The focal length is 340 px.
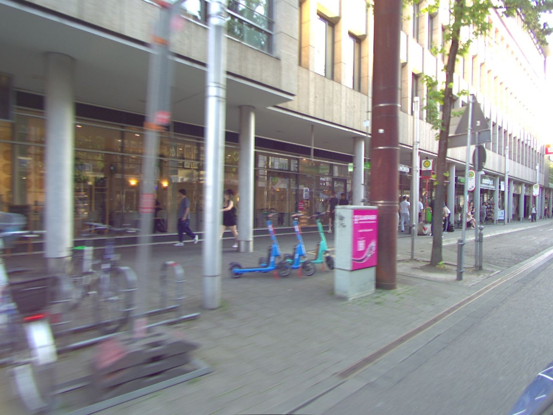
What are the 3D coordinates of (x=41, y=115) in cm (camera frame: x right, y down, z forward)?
(-405, -152, 587)

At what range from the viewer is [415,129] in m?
15.0

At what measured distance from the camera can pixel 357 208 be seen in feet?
17.7

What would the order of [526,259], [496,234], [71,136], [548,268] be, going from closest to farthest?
1. [548,268]
2. [526,259]
3. [71,136]
4. [496,234]

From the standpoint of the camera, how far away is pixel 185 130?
37.4 feet

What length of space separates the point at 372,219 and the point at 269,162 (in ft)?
37.0

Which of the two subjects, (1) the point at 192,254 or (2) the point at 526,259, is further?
(2) the point at 526,259

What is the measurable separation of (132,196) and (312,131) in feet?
28.4

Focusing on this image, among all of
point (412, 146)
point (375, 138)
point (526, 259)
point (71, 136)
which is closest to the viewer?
point (375, 138)

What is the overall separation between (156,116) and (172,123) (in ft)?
17.3

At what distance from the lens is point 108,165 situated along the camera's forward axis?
46.9 feet

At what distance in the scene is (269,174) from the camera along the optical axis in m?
16.5

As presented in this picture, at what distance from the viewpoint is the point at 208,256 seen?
27.1ft

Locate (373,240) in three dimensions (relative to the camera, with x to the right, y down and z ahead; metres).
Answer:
(1.62, 0.53, 5.74)

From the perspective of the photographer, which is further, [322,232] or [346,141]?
[346,141]

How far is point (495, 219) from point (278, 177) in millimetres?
20983

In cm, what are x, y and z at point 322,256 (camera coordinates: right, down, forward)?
(98, 100, 738)

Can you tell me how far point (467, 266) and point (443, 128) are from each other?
326 cm

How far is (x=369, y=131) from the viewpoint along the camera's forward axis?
6526 millimetres

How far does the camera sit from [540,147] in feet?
125

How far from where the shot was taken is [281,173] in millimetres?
15451

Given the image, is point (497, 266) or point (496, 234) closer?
point (497, 266)

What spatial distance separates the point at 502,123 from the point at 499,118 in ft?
2.83
